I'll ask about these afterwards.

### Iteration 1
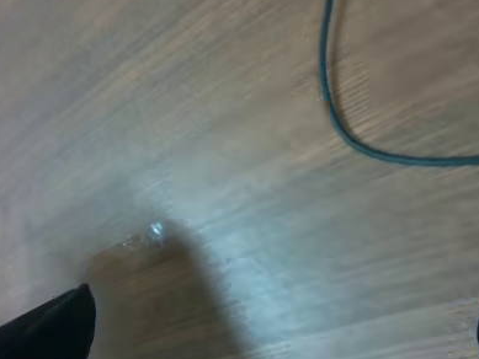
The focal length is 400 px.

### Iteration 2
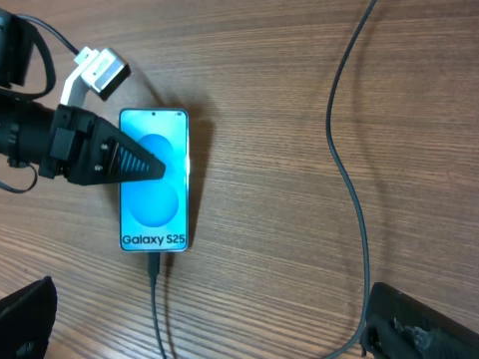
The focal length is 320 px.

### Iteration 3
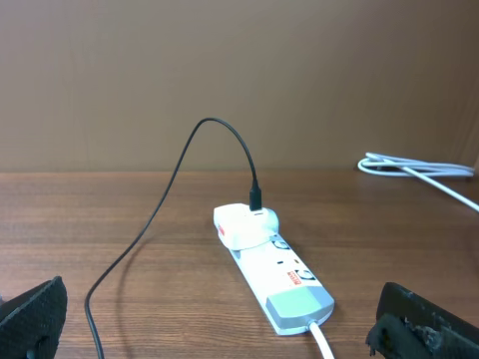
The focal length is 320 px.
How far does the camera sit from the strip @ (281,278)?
It's about 13.0 inches away.

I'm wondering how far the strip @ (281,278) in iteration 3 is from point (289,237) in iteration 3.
Approximately 4.3 inches.

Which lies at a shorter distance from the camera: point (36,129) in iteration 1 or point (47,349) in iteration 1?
Point (47,349) in iteration 1 is nearer.

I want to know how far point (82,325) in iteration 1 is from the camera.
3.8 inches or so.

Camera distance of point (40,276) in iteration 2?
Maybe 15.6 inches.

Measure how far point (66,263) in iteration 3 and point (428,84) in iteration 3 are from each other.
25.8 inches

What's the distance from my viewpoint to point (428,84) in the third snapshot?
23.7 inches.

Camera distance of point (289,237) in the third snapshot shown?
I'd estimate 17.2 inches.

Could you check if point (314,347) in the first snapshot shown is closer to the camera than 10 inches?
yep

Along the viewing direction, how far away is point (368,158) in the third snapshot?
About 25.6 inches.

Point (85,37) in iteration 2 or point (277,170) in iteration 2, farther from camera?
Looks like point (85,37) in iteration 2.

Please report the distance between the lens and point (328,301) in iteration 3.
12.3 inches from the camera.

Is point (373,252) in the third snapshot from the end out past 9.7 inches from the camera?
nope

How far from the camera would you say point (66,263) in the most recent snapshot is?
It's 14.7 inches away.

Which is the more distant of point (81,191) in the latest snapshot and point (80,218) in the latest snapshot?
Probably point (81,191) in the latest snapshot.

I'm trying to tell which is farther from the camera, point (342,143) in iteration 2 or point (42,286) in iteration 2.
Point (342,143) in iteration 2, I'd say.

